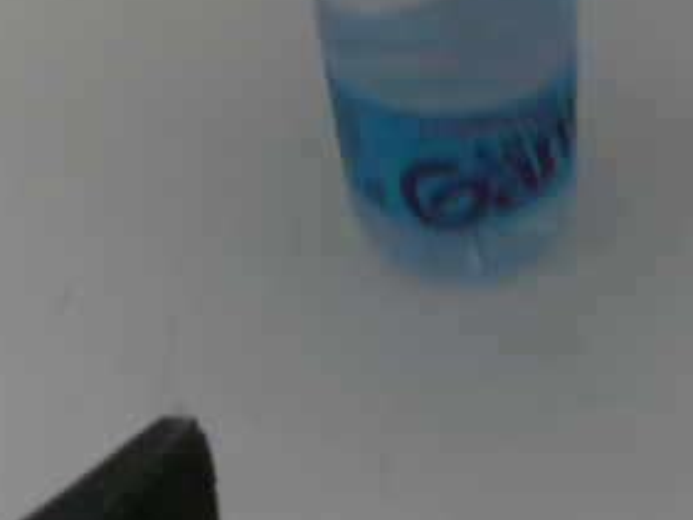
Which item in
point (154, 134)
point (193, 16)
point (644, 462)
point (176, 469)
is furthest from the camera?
point (193, 16)

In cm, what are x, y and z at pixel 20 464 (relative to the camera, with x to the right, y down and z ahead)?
(-7.5, 4.7, 27.6)

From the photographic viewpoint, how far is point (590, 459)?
258 mm

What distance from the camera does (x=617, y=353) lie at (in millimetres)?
279

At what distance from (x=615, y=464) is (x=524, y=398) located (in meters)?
0.03

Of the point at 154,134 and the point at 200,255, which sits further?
the point at 154,134

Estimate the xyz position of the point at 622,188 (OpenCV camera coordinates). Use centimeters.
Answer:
(8.1, -2.1, 32.3)

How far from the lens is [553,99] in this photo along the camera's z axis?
27.6 centimetres

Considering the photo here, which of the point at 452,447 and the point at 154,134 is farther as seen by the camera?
the point at 154,134

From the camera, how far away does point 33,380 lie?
29.4 centimetres

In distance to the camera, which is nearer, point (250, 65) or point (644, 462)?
point (644, 462)

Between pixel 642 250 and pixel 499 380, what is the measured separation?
0.06m

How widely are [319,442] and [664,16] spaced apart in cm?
21.1

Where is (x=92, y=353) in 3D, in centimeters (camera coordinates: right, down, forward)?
(-6.4, 2.4, 29.9)

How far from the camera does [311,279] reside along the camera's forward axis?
1.016ft

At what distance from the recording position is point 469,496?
255mm

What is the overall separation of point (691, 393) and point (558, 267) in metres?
0.05

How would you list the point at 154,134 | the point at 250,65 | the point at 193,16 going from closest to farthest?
the point at 154,134
the point at 250,65
the point at 193,16

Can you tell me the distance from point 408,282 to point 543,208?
0.04 meters

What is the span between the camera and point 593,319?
0.29 meters

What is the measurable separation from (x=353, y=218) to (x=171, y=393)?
0.246ft

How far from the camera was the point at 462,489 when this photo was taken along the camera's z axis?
0.26 m

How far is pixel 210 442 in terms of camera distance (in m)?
0.28
